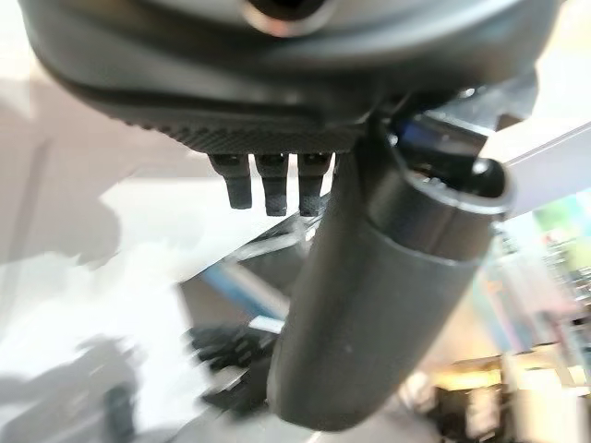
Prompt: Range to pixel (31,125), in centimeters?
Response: About 11.7 centimeters from the camera.

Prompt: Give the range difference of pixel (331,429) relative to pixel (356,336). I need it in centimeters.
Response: Around 3.7 centimeters, I think.

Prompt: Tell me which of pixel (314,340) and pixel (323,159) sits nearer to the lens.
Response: Looks like pixel (314,340).

